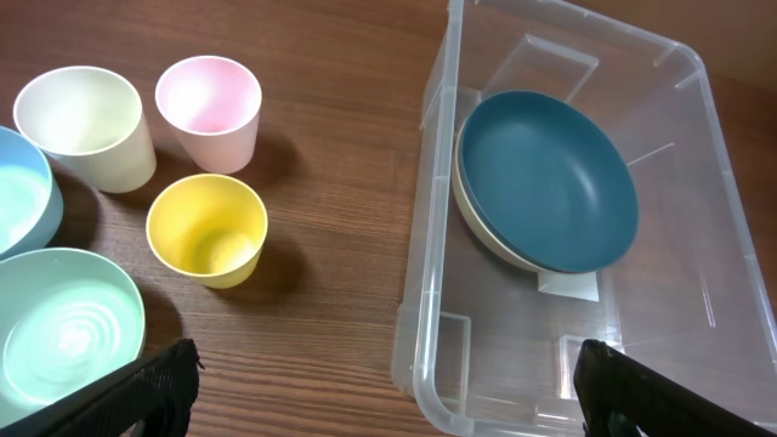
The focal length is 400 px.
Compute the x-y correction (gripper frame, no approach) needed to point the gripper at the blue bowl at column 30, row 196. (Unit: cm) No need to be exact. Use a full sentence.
In the gripper's own frame, pointing the fingers straight at the blue bowl at column 30, row 196 calls for a shift of 29 cm to the left and 5 cm down.
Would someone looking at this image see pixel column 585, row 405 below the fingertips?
Yes.
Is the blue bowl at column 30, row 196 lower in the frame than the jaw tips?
No.
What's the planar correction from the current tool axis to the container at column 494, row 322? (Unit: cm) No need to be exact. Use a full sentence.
In the tool frame, pointing the fingers straight at the container at column 494, row 322 calls for a shift of 10 cm to the right and 18 cm down.
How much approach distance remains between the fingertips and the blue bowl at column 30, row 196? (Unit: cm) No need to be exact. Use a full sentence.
Along the tool axis, the blue bowl at column 30, row 196 sits beyond the tool tip by 22 cm.
